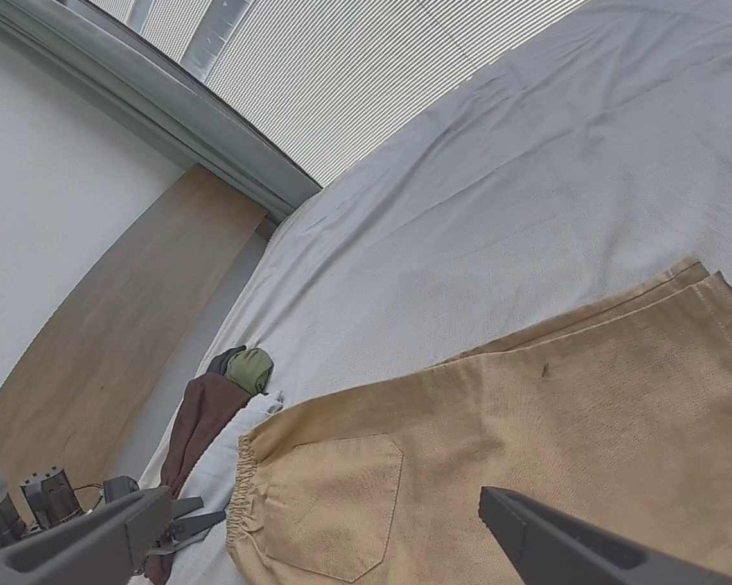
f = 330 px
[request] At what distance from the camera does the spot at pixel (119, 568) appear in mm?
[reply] 47
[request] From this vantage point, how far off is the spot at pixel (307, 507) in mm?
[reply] 251
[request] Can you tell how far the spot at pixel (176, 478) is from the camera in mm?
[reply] 460
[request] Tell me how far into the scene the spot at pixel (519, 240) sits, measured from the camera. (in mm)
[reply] 335
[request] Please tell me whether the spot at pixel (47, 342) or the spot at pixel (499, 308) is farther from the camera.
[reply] spot at pixel (47, 342)
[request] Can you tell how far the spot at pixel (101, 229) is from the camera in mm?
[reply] 969
